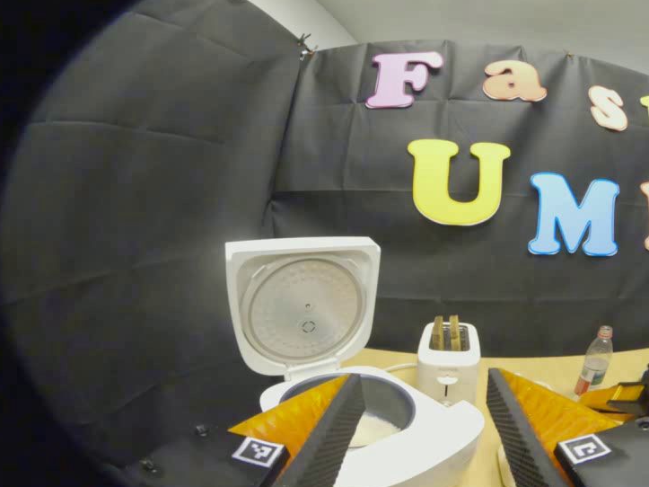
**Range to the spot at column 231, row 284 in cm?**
I'd say 36.7cm.

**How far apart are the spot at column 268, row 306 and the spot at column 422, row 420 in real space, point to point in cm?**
27.8cm

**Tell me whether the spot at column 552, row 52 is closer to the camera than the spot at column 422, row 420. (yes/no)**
No.

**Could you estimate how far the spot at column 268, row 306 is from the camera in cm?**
The spot at column 268, row 306 sits about 41.8cm away.

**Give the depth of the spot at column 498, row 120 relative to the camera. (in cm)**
Roughly 79.3cm.

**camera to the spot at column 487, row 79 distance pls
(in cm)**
Roughly 79.9cm from the viewpoint.

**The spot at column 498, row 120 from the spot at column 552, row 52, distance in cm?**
About 52.0cm.

